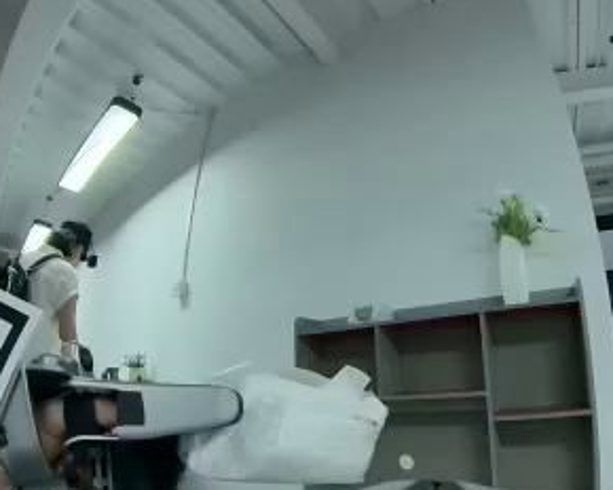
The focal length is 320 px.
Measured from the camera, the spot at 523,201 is 70.5 cm away.
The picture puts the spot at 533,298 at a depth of 68.1 cm.
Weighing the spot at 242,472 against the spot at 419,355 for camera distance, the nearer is the spot at 242,472.
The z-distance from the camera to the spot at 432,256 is 96.1 cm.
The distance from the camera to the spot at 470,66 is 114.0 cm.
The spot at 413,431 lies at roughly 81.4 cm from the camera.
